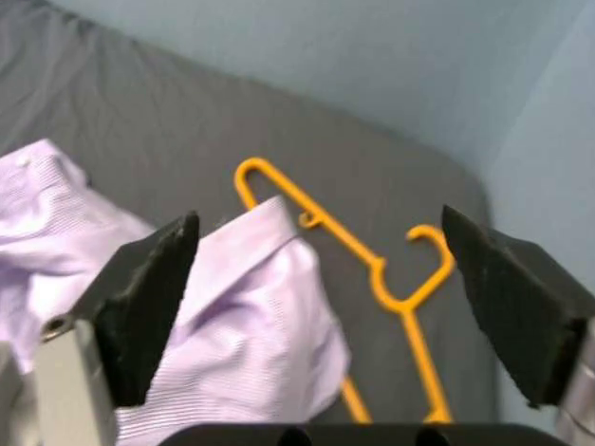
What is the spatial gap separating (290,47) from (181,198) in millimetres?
276

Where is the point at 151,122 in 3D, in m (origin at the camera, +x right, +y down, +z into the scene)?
(-0.234, -0.120, 0.491)

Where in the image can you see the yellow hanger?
(377, 269)

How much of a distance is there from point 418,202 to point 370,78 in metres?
0.177

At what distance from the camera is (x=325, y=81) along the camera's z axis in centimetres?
53.9

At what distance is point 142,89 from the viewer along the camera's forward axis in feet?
1.763

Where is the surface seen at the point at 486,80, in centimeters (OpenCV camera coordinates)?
(27.2, -15.4, 44.1)

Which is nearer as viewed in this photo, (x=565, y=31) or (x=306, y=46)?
(x=565, y=31)

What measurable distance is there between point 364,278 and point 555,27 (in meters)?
0.326

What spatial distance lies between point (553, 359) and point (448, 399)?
0.291m

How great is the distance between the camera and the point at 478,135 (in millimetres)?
484

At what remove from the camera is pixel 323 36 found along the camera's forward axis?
50.2cm

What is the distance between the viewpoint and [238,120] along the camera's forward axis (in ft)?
1.667

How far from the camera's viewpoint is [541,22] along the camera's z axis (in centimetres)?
38.2

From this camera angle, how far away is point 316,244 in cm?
39.0

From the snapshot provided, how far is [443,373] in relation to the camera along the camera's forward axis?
33.2 centimetres
